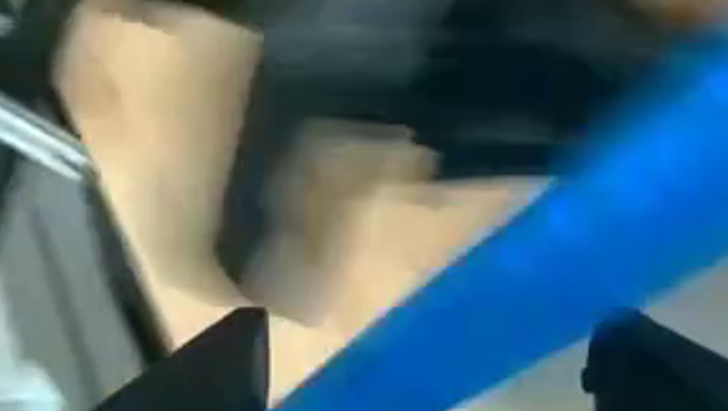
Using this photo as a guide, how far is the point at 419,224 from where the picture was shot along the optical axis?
278mm

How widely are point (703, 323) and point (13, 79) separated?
51.8 centimetres

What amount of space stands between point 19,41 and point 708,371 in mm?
584

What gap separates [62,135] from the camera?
552 millimetres

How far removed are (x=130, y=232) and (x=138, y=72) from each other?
98 mm

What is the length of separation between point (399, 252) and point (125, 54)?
0.972ft

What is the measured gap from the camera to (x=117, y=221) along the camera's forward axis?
47.6 centimetres

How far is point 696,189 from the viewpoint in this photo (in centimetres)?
10.2

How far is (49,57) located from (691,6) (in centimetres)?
48.7

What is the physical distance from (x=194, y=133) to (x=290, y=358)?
0.488 ft

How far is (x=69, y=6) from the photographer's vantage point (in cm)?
57.9

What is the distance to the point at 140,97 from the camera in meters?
0.478

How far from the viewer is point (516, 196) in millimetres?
248

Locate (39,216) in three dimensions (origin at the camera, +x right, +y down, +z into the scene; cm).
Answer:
(-23.0, 0.8, 57.7)

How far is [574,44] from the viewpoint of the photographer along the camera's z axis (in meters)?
0.172

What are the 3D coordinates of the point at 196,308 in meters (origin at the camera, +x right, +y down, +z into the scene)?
(-0.080, 0.049, 0.390)

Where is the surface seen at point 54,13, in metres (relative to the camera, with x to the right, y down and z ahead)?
(-0.220, -0.136, 0.577)

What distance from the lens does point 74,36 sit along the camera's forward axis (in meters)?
0.580
